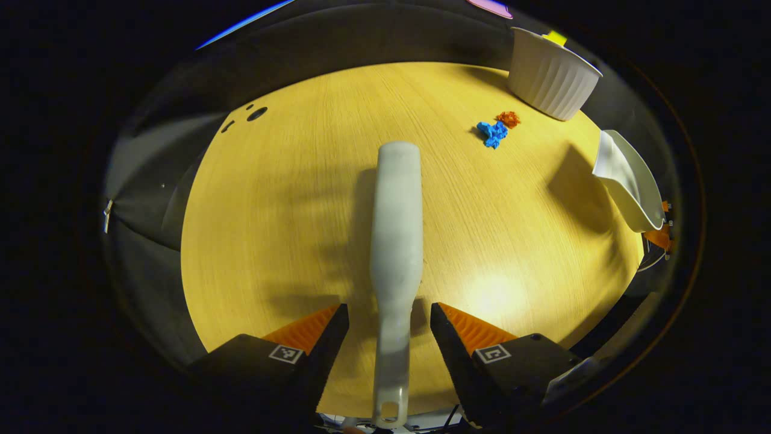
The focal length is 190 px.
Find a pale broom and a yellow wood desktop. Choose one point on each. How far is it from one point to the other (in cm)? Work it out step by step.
Pale broom: at (396, 211), depth ≈ 12.4 cm
Yellow wood desktop: at (289, 199), depth ≈ 19.9 cm
Offset across the image ≈ 11.8 cm
Depth offset = 19.9 − 12.4 = 7.5 cm
Distance = √(offset across the image² + depth offset²) = √(11.8² + 7.5²) = 14.0 cm
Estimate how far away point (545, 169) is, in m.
0.187
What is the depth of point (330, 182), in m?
0.202
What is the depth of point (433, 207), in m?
0.187
